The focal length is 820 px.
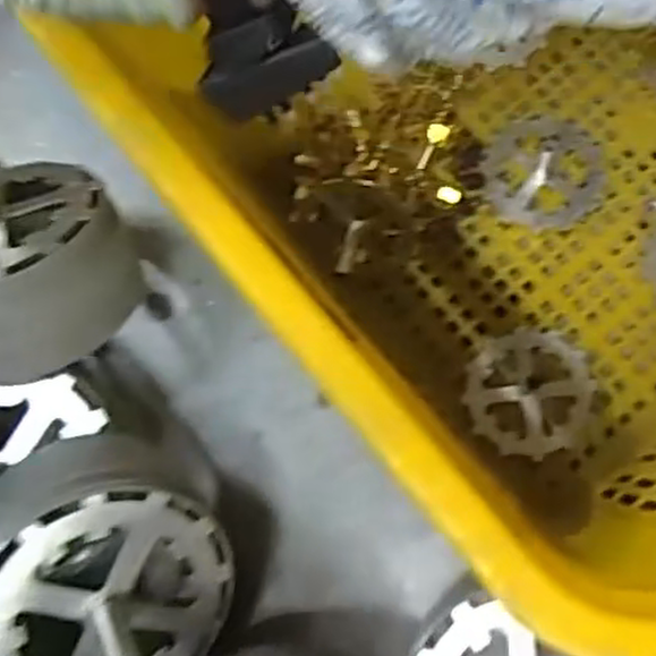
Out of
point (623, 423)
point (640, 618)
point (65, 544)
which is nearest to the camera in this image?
point (640, 618)

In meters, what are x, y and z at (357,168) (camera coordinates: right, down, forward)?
(0.027, -0.146, 0.737)

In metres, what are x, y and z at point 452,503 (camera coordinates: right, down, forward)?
(0.060, 0.083, 0.391)

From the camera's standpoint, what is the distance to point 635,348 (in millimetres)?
783

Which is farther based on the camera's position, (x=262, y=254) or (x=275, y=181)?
(x=275, y=181)

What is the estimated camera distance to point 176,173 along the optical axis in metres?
0.44

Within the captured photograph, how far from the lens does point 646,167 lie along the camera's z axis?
817 mm

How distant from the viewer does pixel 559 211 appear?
0.80 m

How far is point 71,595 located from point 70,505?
0.05 metres

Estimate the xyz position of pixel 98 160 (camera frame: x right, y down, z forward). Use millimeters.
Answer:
(-180, -133, 656)

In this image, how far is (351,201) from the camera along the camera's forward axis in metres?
0.75

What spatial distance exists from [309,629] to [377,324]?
1.091ft

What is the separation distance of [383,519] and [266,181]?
1.382 feet

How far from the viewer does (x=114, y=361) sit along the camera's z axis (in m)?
0.58

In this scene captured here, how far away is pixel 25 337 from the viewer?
48.5 centimetres

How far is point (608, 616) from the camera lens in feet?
1.20

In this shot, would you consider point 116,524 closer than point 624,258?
Yes

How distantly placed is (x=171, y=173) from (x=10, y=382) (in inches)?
6.60

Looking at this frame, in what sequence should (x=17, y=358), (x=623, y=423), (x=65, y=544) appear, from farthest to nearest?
(x=623, y=423)
(x=17, y=358)
(x=65, y=544)

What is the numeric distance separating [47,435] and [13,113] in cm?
27.4

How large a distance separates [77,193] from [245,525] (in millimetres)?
233

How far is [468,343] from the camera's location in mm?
809

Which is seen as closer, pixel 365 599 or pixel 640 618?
pixel 640 618
